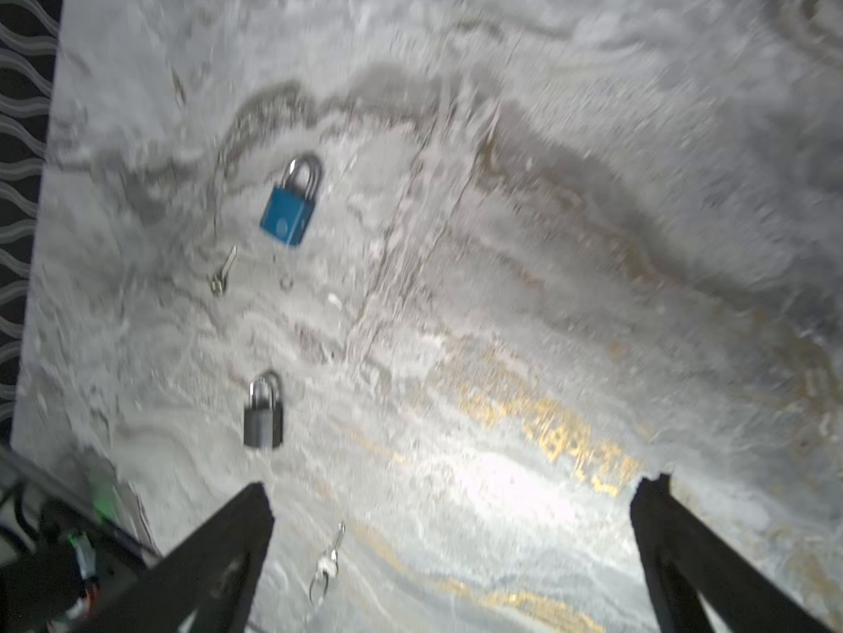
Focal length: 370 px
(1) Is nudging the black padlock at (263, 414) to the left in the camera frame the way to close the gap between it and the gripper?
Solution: no
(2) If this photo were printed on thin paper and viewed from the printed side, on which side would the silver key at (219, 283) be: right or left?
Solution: left
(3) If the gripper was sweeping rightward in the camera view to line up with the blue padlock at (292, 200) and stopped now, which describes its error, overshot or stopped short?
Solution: overshot
